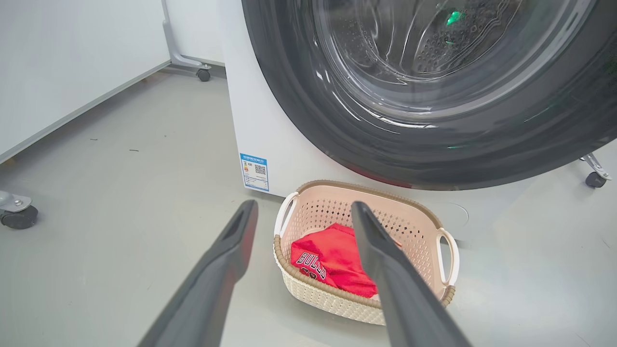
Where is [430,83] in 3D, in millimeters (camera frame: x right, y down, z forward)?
(179, -150, 345)

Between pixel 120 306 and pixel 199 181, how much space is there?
285 mm

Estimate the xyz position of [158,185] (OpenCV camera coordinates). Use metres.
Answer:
(-0.344, 0.003, 0.531)

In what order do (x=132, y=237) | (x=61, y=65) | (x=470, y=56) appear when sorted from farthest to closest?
1. (x=61, y=65)
2. (x=132, y=237)
3. (x=470, y=56)

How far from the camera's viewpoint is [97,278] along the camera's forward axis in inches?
14.65

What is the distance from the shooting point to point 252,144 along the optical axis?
46.8 cm

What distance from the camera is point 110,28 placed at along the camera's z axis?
2.286 feet

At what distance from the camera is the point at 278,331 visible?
1.235 feet

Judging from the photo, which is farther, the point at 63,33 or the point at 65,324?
the point at 63,33

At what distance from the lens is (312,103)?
15.44 inches

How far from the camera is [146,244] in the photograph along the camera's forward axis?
429mm

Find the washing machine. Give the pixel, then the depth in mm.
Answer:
[243, 121], 440 mm

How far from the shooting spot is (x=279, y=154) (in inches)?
18.55

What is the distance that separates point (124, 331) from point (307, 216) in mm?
336

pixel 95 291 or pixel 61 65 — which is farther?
pixel 61 65

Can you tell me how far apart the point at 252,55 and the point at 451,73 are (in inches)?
11.79

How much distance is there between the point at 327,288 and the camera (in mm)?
303
